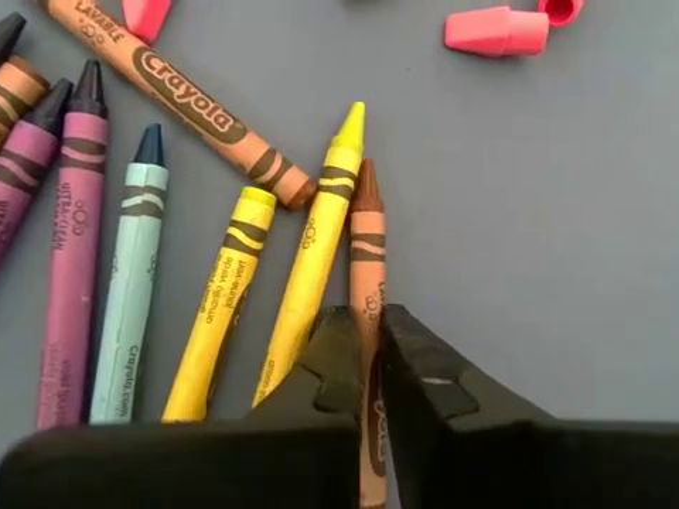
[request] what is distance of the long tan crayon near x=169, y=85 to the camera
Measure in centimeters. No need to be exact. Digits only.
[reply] 10
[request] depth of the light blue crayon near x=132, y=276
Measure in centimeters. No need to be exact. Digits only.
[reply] 9
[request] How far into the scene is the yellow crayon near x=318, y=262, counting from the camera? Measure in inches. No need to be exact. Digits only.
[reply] 4
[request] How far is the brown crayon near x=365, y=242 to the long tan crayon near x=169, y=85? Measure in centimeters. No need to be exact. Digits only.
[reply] 6
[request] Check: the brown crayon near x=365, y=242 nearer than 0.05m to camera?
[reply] no
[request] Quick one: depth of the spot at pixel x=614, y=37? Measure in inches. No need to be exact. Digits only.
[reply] 5
